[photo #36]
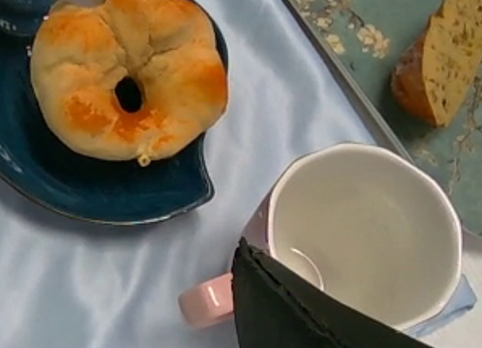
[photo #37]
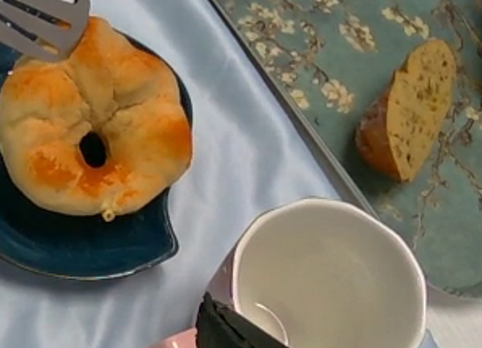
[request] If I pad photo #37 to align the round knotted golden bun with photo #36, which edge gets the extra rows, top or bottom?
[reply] bottom
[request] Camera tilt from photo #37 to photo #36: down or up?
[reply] down
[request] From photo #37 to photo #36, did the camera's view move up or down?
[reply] down
